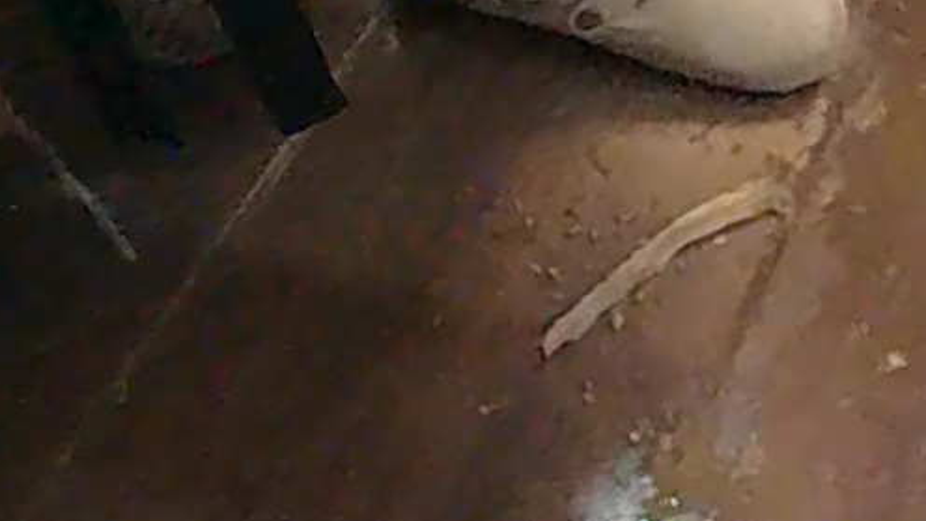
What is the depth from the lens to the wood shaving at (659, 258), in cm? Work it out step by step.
Opposite edges: (542, 339), (791, 188)
True size across the line of sight ~ 13.4 cm
Size in pixels = sqrt((791 - 542)**2 + (339 - 188)**2) = 291 px
Focal length ~ 1170 px
Distance = focal length * true size / size in pixels = 1170 * 13.4 / 291 = 53.9 cm
